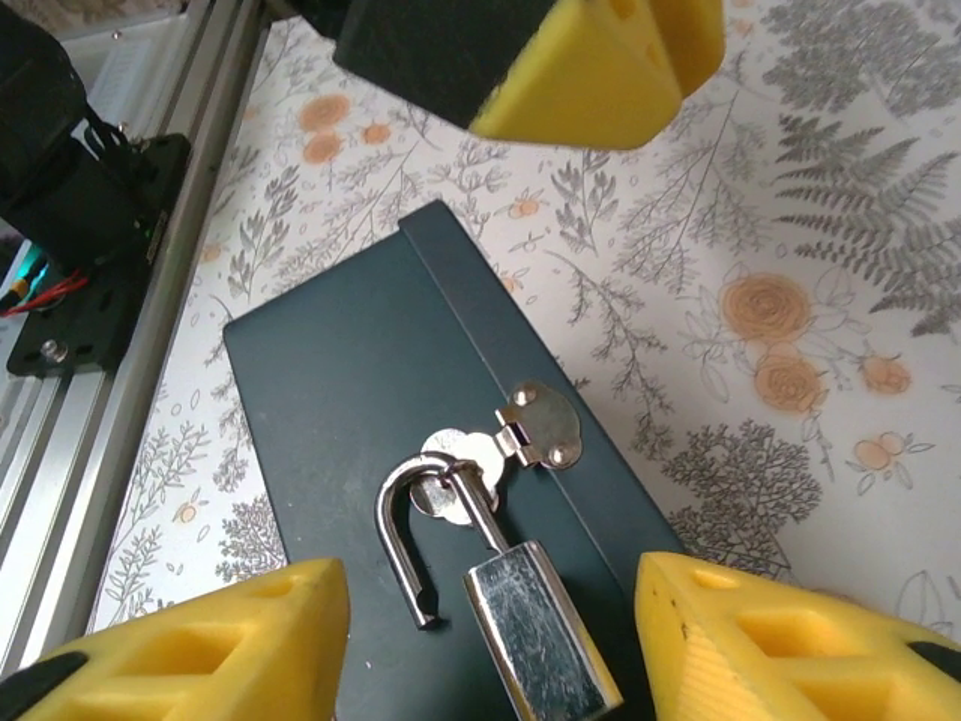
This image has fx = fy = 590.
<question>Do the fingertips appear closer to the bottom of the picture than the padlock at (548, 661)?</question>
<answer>No.</answer>
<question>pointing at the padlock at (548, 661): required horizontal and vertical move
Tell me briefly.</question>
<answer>0.8 cm right and 0.2 cm down should do it.</answer>
